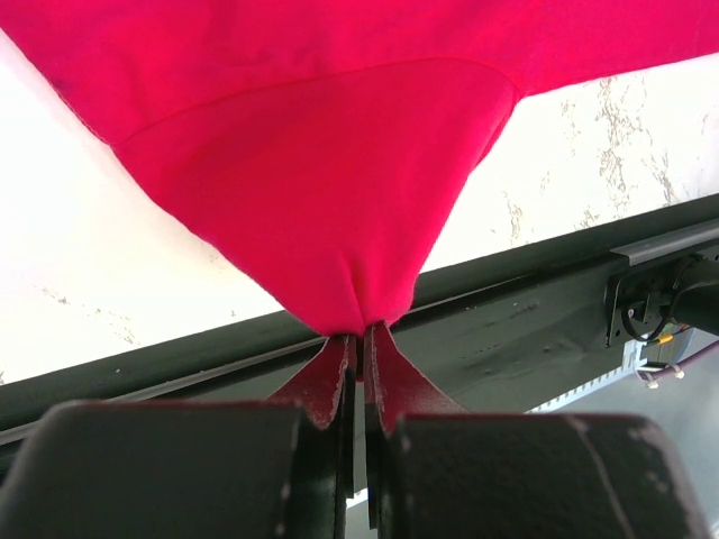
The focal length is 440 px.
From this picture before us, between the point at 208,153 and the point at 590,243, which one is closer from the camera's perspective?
the point at 208,153

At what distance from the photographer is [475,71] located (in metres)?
0.252

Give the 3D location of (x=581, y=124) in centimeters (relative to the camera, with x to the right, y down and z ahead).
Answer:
(15.2, -10.4, 30.7)

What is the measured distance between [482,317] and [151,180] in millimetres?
228

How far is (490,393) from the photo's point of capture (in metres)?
0.340

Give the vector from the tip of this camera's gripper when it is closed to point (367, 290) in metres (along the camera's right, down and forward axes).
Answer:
(0.002, -0.012, 0.008)

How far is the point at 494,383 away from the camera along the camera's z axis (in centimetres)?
34.0

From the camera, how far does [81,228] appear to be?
19.0cm

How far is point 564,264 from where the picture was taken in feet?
1.160

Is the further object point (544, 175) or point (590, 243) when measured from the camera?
point (590, 243)

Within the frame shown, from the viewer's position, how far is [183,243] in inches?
8.33

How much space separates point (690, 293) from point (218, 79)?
41.2 cm

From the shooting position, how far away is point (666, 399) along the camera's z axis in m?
0.484

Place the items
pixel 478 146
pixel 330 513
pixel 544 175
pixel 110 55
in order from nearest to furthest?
pixel 330 513, pixel 110 55, pixel 478 146, pixel 544 175

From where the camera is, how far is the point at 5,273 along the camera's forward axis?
0.183 metres

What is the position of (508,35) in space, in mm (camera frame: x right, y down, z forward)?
(83, -138, 255)

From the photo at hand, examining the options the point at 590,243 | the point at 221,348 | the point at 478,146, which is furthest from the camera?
the point at 590,243

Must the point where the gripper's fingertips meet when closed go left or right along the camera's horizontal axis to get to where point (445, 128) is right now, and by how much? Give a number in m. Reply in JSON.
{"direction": "right", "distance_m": 0.046}

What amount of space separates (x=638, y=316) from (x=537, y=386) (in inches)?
4.58

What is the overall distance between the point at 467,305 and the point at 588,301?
0.129 metres

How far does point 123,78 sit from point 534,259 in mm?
283

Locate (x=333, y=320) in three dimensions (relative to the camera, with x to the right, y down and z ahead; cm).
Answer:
(-1.1, 1.6, 14.5)

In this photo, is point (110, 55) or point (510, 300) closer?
point (110, 55)

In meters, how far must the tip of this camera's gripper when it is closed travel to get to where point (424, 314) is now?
0.153

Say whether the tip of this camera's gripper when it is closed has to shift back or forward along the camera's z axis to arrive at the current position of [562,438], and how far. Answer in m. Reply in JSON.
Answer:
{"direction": "back", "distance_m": 0.117}

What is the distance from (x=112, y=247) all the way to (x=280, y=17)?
130mm

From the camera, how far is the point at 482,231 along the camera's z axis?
0.968 feet
